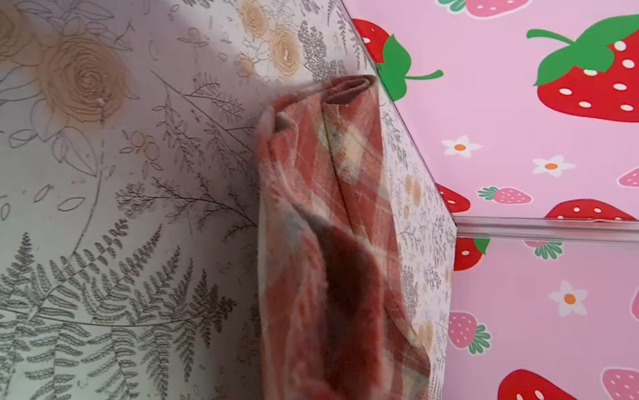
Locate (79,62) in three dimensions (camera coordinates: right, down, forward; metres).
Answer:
(-0.118, -0.064, 0.194)

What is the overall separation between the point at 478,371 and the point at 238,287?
646 millimetres

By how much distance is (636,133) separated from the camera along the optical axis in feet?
1.728

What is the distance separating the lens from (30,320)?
183mm

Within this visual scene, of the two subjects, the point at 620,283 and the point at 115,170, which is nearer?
the point at 115,170

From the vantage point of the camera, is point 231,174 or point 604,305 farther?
point 604,305

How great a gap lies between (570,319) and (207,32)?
77.3 cm

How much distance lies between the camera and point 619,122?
51.7 centimetres

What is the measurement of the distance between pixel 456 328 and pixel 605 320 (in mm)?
258

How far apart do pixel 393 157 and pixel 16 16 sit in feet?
1.416

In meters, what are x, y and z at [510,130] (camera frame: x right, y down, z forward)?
(0.287, -0.098, 0.586)

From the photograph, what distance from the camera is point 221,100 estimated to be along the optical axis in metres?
0.272

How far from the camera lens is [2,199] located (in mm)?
171

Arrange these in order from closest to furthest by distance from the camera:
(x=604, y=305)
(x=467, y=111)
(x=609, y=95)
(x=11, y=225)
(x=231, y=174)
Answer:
(x=11, y=225) < (x=231, y=174) < (x=609, y=95) < (x=467, y=111) < (x=604, y=305)

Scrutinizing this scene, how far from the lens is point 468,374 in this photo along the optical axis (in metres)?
0.781

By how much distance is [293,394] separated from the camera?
3.34 inches

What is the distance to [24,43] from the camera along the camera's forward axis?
0.174 meters

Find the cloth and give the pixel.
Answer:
[331, 246]
